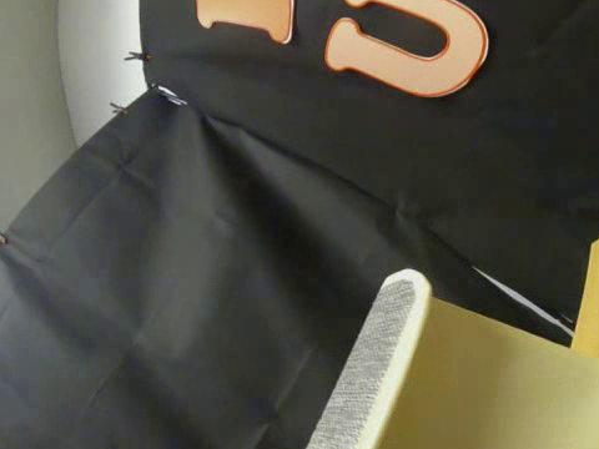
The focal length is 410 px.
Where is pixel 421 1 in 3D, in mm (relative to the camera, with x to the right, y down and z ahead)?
(172, -439, 566)

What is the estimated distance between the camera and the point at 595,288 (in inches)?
22.33

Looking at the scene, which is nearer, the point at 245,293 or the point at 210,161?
the point at 245,293

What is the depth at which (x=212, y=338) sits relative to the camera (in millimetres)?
862

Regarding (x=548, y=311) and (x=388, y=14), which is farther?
(x=548, y=311)

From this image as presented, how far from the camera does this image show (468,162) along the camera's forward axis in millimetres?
752

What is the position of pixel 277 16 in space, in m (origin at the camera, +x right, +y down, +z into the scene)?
(-0.068, -0.519, 0.777)

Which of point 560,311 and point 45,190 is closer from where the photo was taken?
point 560,311

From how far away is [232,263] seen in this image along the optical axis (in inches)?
36.83

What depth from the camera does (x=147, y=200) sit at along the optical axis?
110.3 cm

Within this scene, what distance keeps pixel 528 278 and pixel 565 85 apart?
0.543 meters

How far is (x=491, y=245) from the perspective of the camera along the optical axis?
2.809 feet

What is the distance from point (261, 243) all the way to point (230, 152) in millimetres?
352

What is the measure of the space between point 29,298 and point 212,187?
0.634m

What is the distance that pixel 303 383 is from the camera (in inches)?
30.67

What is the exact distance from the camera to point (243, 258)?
3.070 ft

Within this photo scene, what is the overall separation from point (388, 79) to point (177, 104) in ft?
2.577

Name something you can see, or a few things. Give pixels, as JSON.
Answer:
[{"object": "grey hook-and-loop strip", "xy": [371, 377]}, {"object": "box lid", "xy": [496, 413]}]
